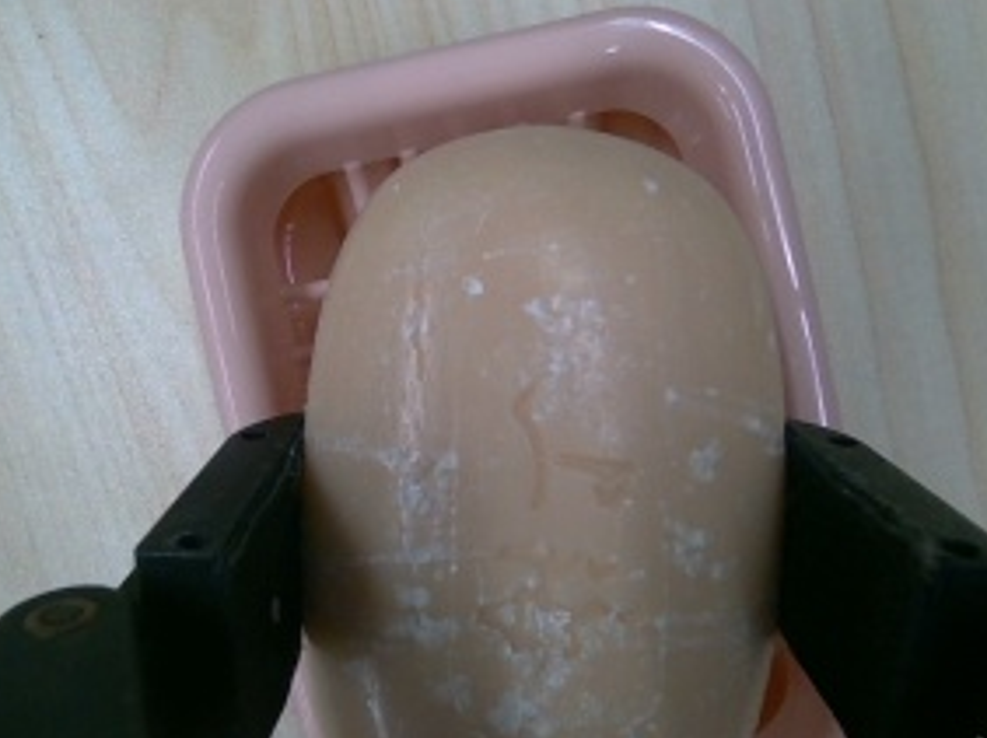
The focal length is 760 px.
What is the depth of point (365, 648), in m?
0.078
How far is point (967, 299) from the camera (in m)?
0.139
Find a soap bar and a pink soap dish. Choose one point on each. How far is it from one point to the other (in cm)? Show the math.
Soap bar: pixel (540, 487), depth ~ 7.3 cm
Pink soap dish: pixel (635, 75), depth ~ 10.5 cm
Offset across the image ~ 5.6 cm
Depth offset = 10.5 - 7.3 = 3.2 cm
Straight-line distance = sqrt(offset across the image**2 + depth offset**2) = sqrt(5.6**2 + 3.2**2) = 6.4 cm
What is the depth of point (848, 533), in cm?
7.5
